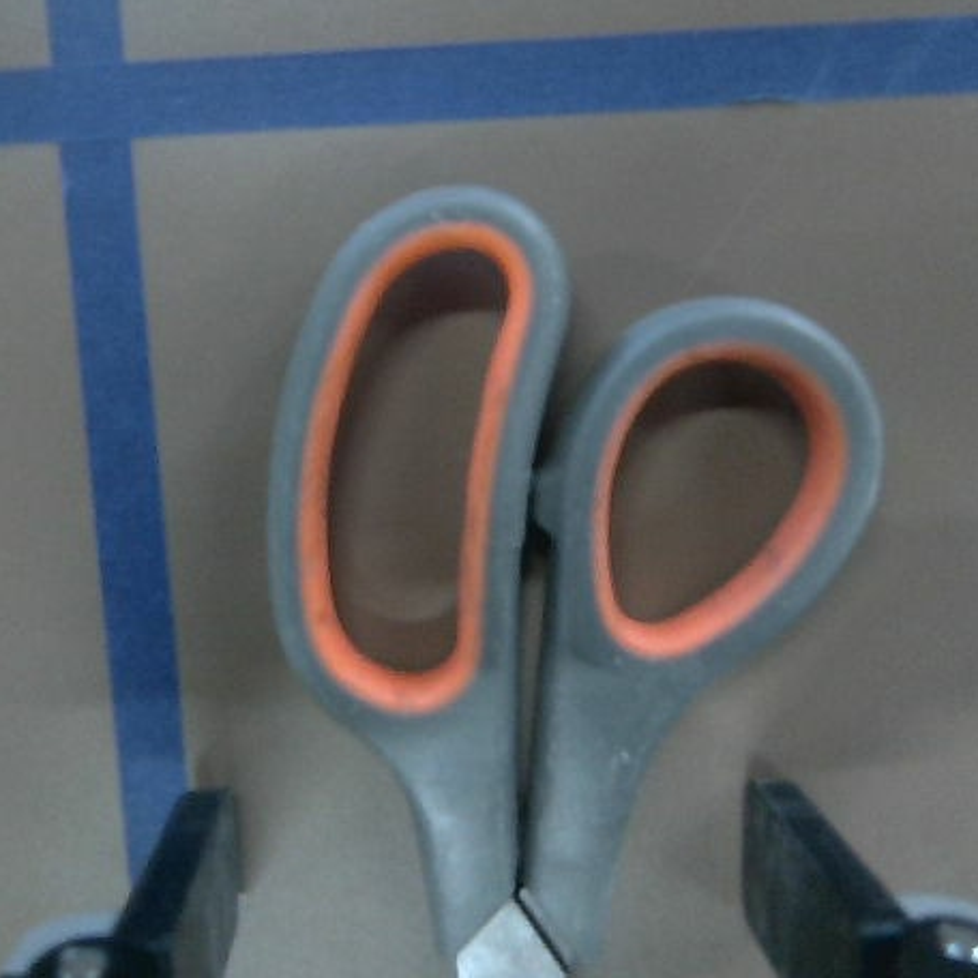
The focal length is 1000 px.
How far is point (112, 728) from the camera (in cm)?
14.7
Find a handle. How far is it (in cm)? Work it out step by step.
Position in the image: (440, 721)
Edges: (270, 554), (518, 576)
Size in pixels = √((518 - 270)² + (576 - 554)²) = 249 px
Actual size ≈ 3.4 cm
Distance from the camera = focal length × actual size / size in pixels = 1000 × 3.4 / 249 = 13.7 cm
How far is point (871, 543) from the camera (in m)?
0.141
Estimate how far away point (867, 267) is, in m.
0.136
